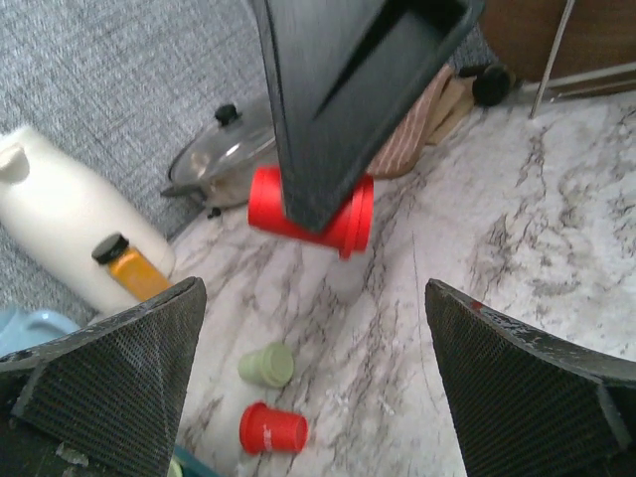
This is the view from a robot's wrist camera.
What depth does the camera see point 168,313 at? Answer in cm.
11.4 centimeters, roughly.
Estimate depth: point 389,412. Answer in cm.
Close to 27.1 centimeters.
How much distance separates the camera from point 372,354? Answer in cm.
I'd say 31.3 centimeters.
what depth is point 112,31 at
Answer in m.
I'd say 0.604 meters.
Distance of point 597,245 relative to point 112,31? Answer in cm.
My estimate is 70.2 centimeters.
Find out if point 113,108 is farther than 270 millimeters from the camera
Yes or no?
Yes.
